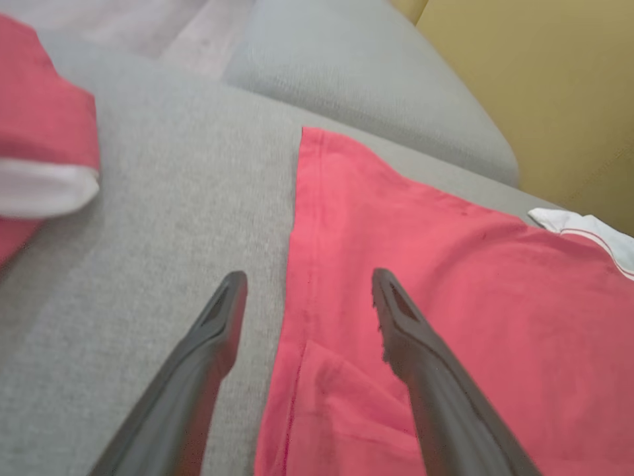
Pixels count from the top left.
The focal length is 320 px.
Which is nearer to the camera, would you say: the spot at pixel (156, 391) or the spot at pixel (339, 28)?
the spot at pixel (156, 391)

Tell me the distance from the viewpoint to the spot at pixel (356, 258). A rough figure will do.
about 19 centimeters

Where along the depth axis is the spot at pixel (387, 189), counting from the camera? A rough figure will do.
about 25 centimeters

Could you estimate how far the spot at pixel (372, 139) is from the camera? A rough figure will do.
about 35 centimeters

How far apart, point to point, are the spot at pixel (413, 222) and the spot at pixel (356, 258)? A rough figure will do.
about 7 centimeters

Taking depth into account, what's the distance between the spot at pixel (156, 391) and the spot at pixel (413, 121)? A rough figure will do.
about 55 centimeters

